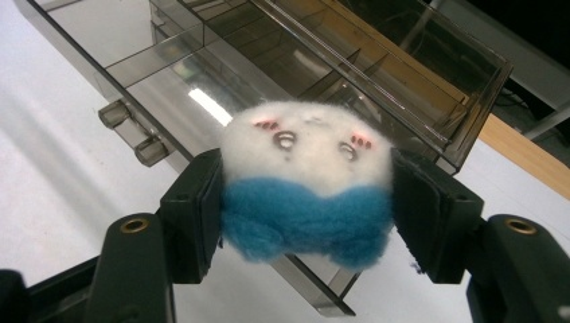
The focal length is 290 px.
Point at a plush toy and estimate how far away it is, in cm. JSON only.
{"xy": [307, 171], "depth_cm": 7.5}
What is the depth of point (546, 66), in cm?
126.0
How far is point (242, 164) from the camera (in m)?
0.081
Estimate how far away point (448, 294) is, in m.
0.215
